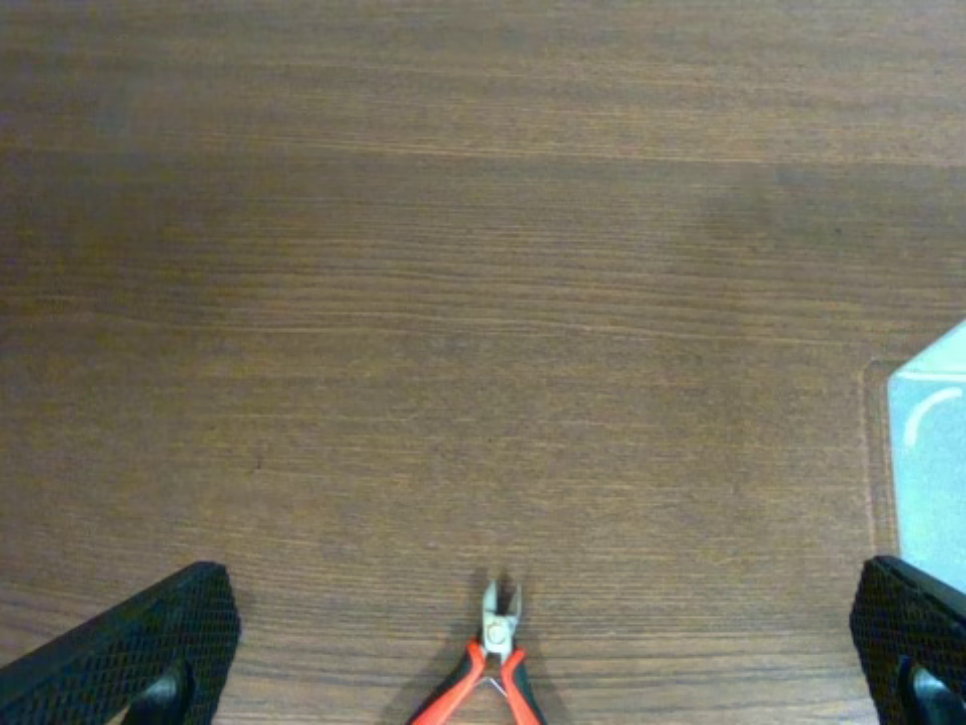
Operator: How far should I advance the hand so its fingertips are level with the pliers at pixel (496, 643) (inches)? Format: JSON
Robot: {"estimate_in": 5.0}
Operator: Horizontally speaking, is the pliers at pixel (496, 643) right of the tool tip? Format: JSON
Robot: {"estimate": false}
